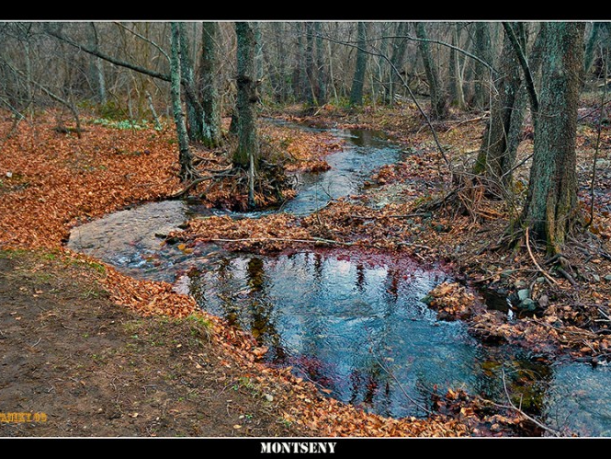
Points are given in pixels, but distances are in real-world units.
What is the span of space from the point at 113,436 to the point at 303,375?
235 cm

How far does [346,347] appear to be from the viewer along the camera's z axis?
20.9 feet

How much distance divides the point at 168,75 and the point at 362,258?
10130 mm

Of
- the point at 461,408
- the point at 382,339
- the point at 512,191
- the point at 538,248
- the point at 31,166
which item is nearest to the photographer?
the point at 461,408

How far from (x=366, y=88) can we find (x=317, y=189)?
22.8 m

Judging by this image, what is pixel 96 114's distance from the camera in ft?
81.9

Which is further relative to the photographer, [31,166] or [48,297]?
[31,166]

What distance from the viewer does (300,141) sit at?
21.0 meters

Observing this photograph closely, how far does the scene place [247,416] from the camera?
4.67m

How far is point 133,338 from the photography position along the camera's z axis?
585cm

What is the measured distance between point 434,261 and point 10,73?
18.3 m

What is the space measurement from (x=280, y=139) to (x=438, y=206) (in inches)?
362

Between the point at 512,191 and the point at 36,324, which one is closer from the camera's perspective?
the point at 36,324

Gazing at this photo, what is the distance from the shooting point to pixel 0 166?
13.2 metres

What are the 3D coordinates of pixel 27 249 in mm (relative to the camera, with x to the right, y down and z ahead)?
(-5087, 369, 8348)

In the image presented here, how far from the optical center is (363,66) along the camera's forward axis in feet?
98.0

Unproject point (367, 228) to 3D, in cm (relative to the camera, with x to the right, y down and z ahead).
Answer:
(143, -2, 1045)

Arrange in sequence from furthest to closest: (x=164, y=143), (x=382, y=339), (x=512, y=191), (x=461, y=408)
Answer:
(x=164, y=143), (x=512, y=191), (x=382, y=339), (x=461, y=408)

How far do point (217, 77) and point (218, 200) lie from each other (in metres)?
8.72

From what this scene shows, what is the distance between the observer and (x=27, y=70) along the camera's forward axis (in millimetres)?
18339

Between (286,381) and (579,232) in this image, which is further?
(579,232)

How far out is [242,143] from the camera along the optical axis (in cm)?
1310

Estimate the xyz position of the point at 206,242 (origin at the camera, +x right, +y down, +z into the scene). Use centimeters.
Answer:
(-220, 28, 1005)
